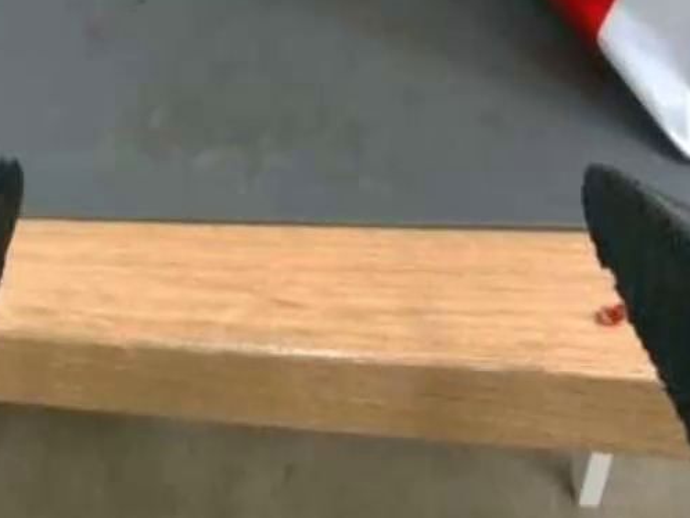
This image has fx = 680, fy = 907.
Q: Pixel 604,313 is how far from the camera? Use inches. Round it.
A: 8 in, roughly.
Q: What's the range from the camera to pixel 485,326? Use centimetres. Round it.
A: The depth is 21 cm.
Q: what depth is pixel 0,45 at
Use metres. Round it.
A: 0.32 m from the camera.
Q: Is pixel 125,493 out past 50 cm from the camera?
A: yes
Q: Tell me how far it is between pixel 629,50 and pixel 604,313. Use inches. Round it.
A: Roughly 3 in.
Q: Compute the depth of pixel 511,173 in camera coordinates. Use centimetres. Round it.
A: Its depth is about 26 cm.
